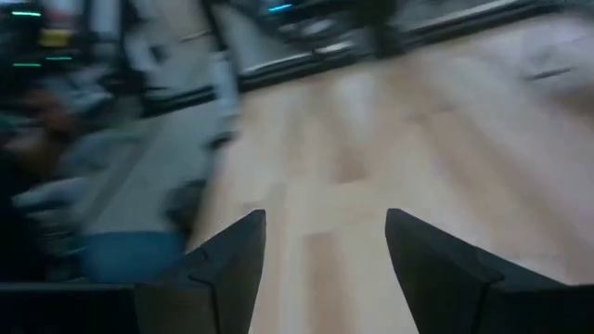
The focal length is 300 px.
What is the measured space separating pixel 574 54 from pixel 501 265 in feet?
1.71

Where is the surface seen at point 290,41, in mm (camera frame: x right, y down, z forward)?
(-18, -290, 686)

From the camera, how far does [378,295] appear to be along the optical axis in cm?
27.1

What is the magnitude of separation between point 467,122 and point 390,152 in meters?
0.12

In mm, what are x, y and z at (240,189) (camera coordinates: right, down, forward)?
(-84, 31, 444)

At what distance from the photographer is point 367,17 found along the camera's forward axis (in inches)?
26.27

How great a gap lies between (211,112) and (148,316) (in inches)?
27.63

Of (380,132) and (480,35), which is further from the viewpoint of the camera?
(480,35)

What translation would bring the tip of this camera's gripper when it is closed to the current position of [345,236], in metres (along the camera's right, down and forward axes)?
(0.042, 0.056, 0.221)

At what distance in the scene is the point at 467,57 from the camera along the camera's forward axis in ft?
1.95

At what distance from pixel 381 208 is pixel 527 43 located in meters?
0.50

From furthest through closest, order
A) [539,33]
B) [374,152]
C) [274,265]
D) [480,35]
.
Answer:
1. [480,35]
2. [539,33]
3. [374,152]
4. [274,265]

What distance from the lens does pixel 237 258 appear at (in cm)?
7.1

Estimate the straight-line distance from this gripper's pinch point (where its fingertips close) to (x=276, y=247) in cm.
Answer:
24.7

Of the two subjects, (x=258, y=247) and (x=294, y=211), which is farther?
(x=294, y=211)

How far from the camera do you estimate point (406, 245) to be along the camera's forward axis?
0.09 meters

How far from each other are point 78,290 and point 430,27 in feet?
2.74

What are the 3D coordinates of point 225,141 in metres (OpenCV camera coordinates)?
(-0.137, -0.051, 0.570)

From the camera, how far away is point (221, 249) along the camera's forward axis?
0.07 meters

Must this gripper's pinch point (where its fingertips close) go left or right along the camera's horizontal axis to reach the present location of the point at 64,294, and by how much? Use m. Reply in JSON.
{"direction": "left", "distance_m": 0.038}

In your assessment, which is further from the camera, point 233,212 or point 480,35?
point 480,35

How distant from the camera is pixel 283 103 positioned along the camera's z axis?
0.64 m

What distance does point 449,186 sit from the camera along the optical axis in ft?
1.15

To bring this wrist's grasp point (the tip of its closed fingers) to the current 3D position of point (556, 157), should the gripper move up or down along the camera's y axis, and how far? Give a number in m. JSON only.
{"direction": "up", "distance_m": 0.031}

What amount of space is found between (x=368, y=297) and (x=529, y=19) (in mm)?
743

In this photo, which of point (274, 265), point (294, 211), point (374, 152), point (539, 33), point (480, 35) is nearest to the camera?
point (274, 265)

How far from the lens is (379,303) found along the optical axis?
26.5cm
